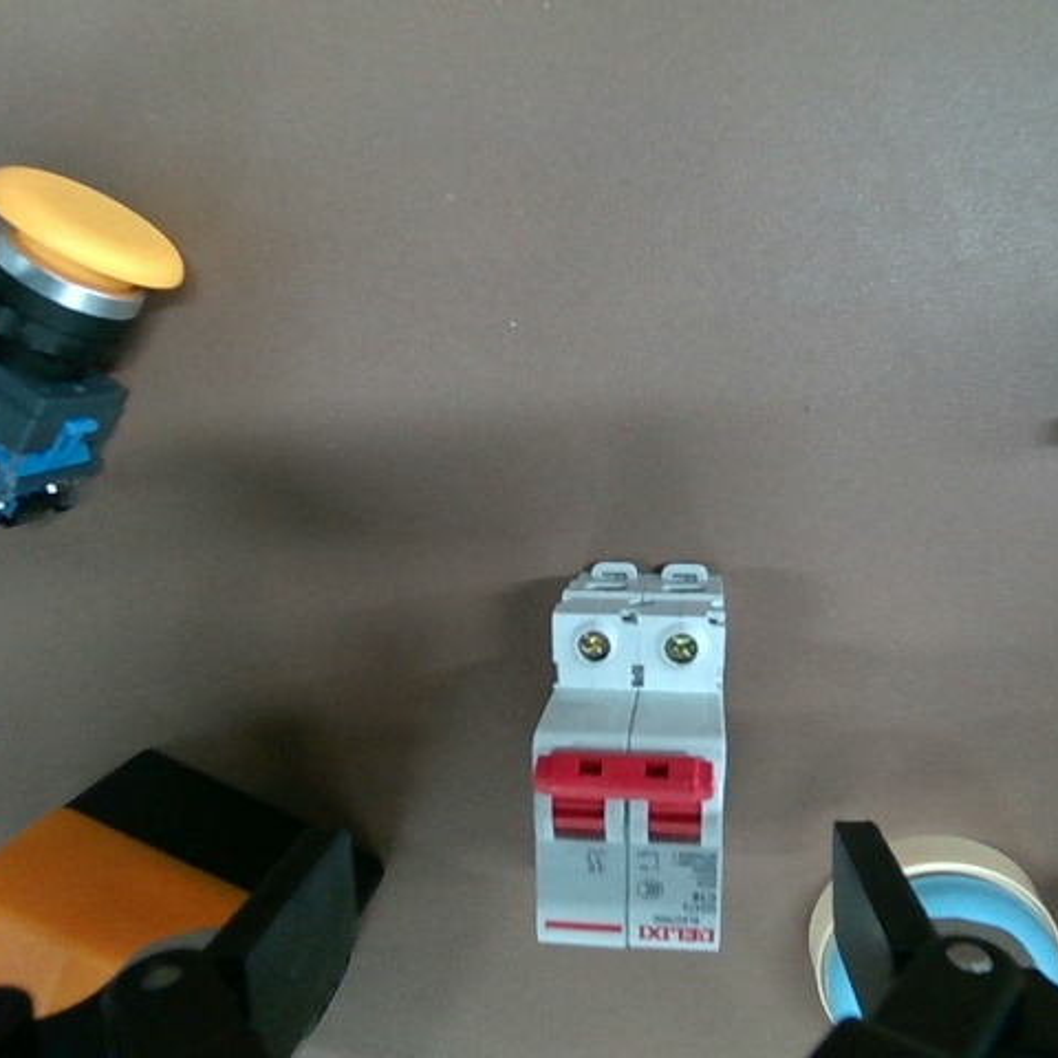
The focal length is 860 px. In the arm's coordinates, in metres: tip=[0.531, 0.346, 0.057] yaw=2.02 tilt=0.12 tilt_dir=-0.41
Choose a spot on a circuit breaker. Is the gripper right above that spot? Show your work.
Circuit breaker: pixel (633, 761)
Going straight down, the gripper lands at: (592, 842)
Offset right in the picture: about 0.009 m
Offset up in the picture: about 0.020 m
Picture right, in the arm's axes = (cos(yaw), sin(yaw)) = (cos(2.02), sin(2.02)) = (-0.434, 0.901)
Picture up, in the arm's axes = (-sin(yaw), cos(yaw)) = (-0.901, -0.434)
Move = offset right * picture right + offset up * picture up = 0.009 * (-0.434, 0.901) + 0.020 * (-0.901, -0.434) = (-0.022, -0.001) m
New position = tip + move = (0.531, 0.346) + (-0.022, -0.001) = (0.509, 0.345) m
Distance to move = sqrt((-0.022)^2 + (-0.001)^2) = 0.022 m
Lined up (within 0.02 m)? 0.022 >= 0.02, so no
